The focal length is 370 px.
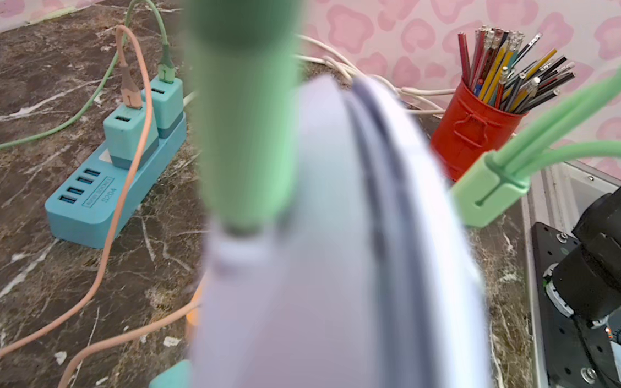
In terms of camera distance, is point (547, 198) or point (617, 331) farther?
point (547, 198)

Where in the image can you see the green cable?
(244, 74)

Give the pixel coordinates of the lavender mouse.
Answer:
(323,313)

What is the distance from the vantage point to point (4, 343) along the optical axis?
283 millimetres

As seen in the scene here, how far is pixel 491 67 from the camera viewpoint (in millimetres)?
404

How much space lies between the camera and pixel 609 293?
0.317m

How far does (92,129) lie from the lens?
0.423 m

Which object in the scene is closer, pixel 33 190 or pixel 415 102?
pixel 33 190

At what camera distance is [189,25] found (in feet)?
0.238

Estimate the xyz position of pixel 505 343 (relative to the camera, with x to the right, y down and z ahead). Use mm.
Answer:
(193, 136, 358)

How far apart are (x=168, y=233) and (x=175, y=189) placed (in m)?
0.052

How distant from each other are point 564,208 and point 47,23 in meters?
0.773

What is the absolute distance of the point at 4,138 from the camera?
0.392 metres

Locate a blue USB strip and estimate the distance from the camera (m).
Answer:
(112,200), 0.334 m

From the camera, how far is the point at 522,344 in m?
0.360

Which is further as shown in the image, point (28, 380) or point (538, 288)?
point (538, 288)

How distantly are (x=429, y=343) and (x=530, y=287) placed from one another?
1.395ft

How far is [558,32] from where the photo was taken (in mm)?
518

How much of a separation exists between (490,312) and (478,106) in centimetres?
22.4

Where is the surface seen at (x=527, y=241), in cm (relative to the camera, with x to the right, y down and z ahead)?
(28.0, 5.6, 45.5)
